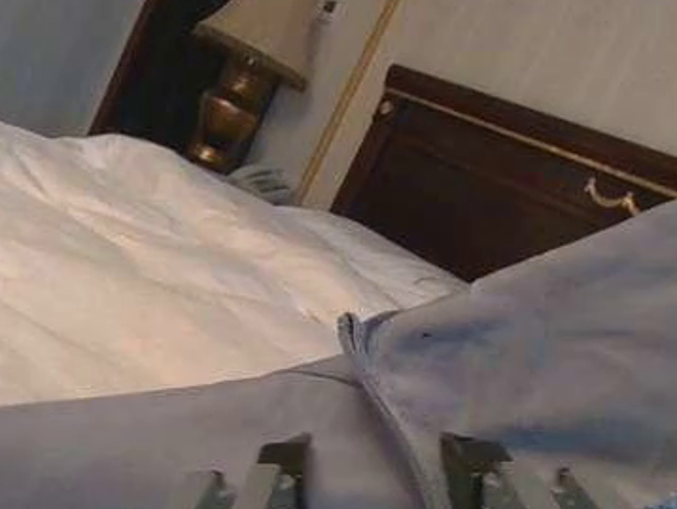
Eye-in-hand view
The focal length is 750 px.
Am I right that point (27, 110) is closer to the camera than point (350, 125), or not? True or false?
false
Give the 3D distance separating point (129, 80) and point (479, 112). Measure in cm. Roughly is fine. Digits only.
207
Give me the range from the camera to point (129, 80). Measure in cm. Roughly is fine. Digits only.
365
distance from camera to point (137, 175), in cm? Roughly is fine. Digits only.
153
